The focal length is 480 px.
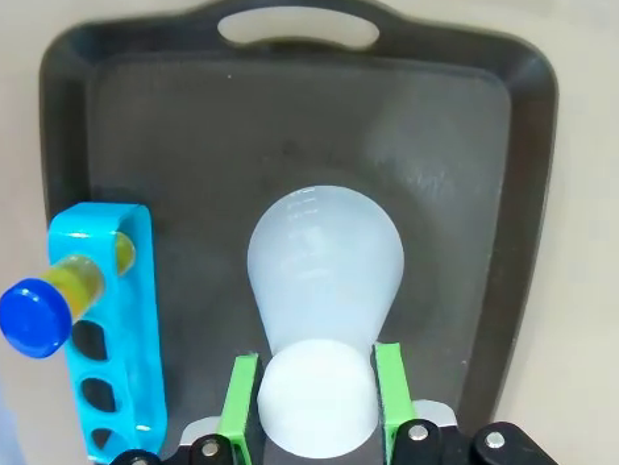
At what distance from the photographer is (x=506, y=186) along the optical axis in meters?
0.27

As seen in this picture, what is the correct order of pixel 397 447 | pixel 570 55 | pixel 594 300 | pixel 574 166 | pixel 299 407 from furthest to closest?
pixel 594 300
pixel 574 166
pixel 570 55
pixel 299 407
pixel 397 447

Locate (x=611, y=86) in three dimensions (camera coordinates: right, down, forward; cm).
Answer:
(19.6, -9.5, 25.7)

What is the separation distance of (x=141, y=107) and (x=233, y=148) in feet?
0.20

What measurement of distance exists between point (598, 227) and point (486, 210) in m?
0.09

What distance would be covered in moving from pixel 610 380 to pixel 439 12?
0.30 meters

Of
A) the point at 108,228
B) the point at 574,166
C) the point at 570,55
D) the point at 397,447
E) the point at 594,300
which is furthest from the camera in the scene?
the point at 594,300

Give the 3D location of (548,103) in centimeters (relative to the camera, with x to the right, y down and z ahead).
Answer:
(13.1, -7.1, 23.4)

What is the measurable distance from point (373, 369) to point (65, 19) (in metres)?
0.26

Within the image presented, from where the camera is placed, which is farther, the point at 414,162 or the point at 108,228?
the point at 414,162

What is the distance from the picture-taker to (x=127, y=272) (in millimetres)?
248

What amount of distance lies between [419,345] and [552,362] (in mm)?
112

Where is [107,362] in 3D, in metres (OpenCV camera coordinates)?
(-0.112, 0.073, 0.244)

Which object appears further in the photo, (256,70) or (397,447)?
(256,70)

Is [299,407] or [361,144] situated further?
[361,144]

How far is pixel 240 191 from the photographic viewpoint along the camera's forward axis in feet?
0.90

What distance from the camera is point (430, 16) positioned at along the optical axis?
248mm

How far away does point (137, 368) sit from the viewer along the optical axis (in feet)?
0.87

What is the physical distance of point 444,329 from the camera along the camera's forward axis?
0.986 feet

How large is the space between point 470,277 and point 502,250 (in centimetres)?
2.7

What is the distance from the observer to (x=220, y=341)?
0.995 feet

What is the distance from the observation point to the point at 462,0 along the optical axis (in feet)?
0.80

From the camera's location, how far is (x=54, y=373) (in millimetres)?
318
